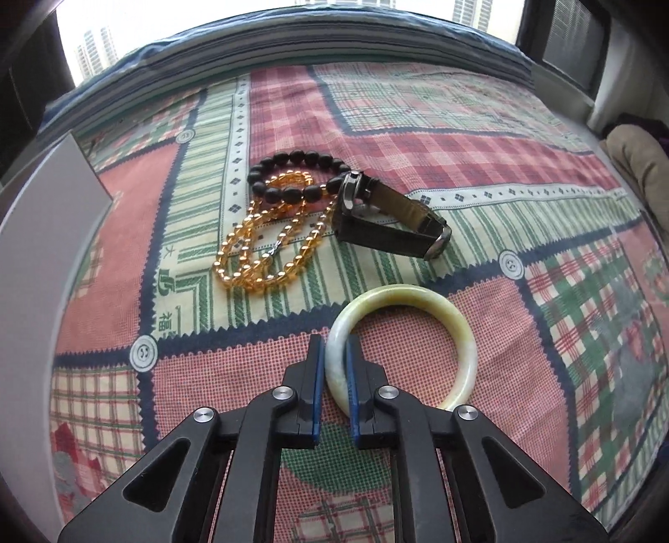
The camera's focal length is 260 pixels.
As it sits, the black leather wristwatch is 3.3 cm tall.
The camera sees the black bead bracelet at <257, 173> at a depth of 17.1 cm.
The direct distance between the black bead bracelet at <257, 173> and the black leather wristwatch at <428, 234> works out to 12.5 cm.
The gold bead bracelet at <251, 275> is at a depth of 14.3 cm.
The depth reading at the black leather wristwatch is 15.1 cm.
